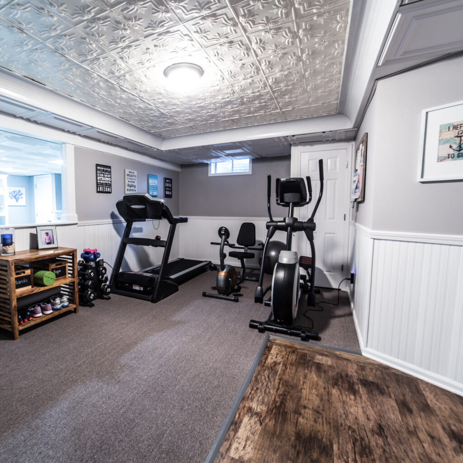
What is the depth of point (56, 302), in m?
2.715
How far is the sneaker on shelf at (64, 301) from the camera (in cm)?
280.1
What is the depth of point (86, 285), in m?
3.129
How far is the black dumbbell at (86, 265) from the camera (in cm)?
318.4
